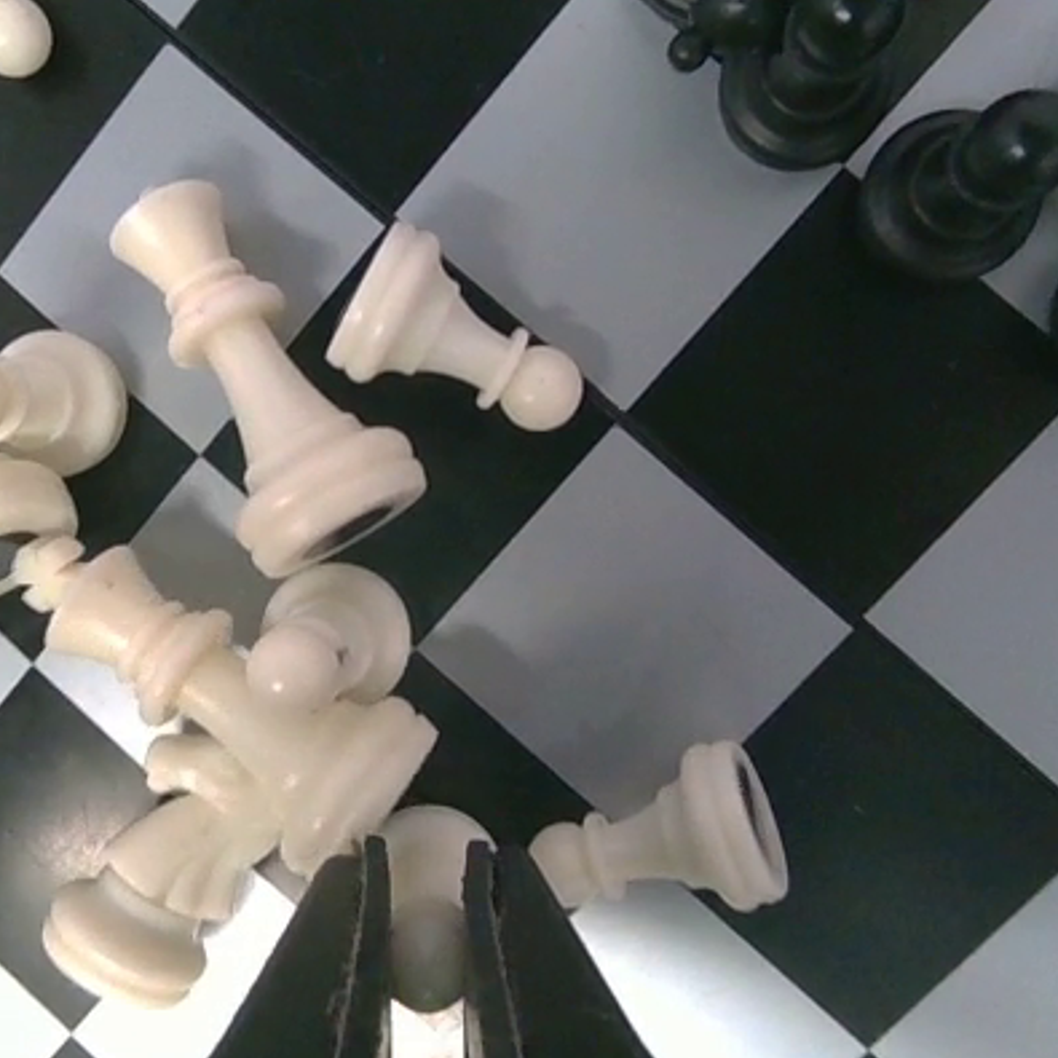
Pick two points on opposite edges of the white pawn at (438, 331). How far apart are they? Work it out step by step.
Real size ≈ 2.4 cm
Edge pixels: (357, 288), (576, 406)
Apparent size = √((576 − 357)² + (406 − 288)²) = 249 px
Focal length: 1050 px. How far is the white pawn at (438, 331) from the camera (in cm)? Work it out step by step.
Distance = focal length × real size ÷ apparent size = 1050 × 2.4 ÷ 249 = 10.1 cm
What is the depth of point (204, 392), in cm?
11.4
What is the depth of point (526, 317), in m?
0.107
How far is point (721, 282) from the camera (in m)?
0.104
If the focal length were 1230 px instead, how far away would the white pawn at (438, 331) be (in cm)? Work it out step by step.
Distance = focal length × real size ÷ apparent size = 1230 × 2.4 ÷ 249 = 11.9 cm
